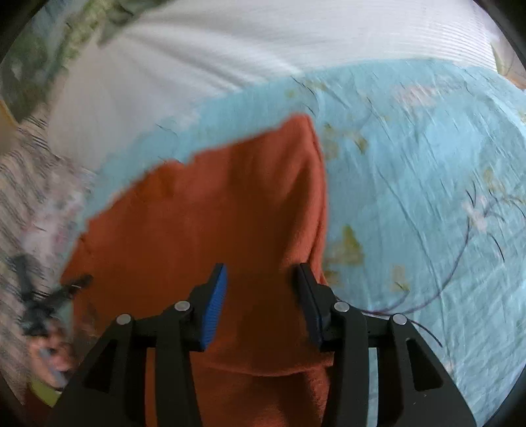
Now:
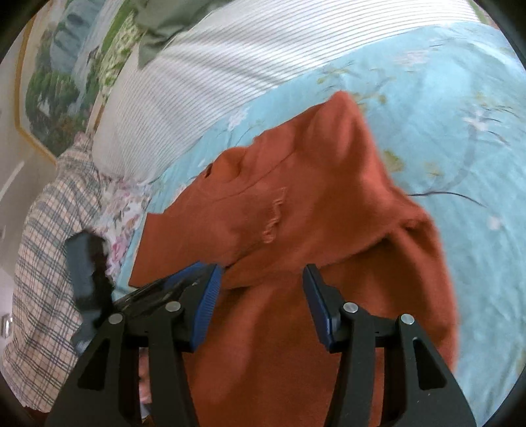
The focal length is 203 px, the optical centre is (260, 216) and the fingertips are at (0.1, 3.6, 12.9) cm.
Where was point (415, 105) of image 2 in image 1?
[406, 167]
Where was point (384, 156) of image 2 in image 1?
[340, 234]
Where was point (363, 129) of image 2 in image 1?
[314, 182]
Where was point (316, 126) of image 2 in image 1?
[256, 160]
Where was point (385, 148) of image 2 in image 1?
[346, 223]
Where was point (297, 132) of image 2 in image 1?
[237, 160]
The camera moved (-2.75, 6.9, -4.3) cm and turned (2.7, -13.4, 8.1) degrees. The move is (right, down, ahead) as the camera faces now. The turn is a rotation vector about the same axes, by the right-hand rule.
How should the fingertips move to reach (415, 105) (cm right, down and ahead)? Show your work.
Same point in image 1: (406, 167)
Lens distortion: too large to triangulate
Depth by eye ~ 15.4 cm
Right of the camera ~ 17.8 cm
Down from the camera ~ -12.7 cm
From the fingertips = (right, down, depth) - fingertips = (17.8, -12.7, 15.4) - (0.1, 3.6, 12.9) = (17.7, -16.3, 2.5) cm
Is that point where the fingertips would close? no
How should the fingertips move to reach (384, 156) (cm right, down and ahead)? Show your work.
Same point in image 1: (340, 234)
Lens distortion: too large to triangulate
Depth by eye ~ 16.5 cm
Right of the camera ~ 12.1 cm
Down from the camera ~ -5.9 cm
From the fingertips = (right, down, depth) - fingertips = (12.1, -5.9, 16.5) - (0.1, 3.6, 12.9) = (12.0, -9.5, 3.6) cm
Is that point where the fingertips would close? no
